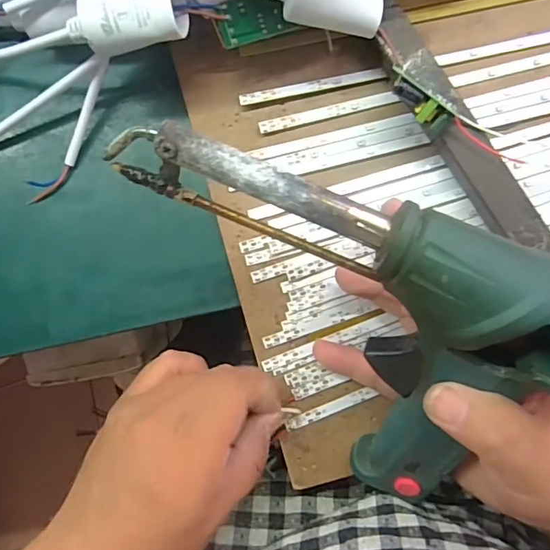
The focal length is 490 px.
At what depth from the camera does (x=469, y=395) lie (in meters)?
0.18

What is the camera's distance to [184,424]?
21.2cm

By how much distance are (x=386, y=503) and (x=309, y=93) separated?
0.692 feet

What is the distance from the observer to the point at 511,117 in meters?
0.26

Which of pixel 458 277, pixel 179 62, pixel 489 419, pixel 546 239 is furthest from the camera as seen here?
pixel 179 62

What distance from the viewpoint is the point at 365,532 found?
22.1 cm

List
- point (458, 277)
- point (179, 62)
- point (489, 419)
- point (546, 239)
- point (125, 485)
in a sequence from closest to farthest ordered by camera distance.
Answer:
point (458, 277) → point (489, 419) → point (125, 485) → point (546, 239) → point (179, 62)

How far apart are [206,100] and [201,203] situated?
0.11 m

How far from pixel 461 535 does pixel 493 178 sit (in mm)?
164

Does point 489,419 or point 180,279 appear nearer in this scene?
point 489,419

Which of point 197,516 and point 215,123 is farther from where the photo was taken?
point 215,123

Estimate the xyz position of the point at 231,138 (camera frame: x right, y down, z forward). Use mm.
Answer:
(-23, -73, 260)

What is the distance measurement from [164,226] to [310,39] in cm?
12.8

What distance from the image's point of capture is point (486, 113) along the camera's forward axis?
0.836 feet

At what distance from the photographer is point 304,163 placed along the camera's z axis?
0.846 feet

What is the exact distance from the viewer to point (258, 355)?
26.0 cm

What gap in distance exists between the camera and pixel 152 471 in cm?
20.9

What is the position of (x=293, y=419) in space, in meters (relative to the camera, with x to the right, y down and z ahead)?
(0.010, 0.076, 0.261)

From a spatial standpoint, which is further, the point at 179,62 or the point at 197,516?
the point at 179,62

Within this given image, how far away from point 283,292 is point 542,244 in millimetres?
132

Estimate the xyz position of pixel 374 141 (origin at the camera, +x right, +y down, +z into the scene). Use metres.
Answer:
(0.053, -0.072, 0.257)

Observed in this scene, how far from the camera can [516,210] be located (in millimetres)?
238

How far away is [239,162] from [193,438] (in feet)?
0.39
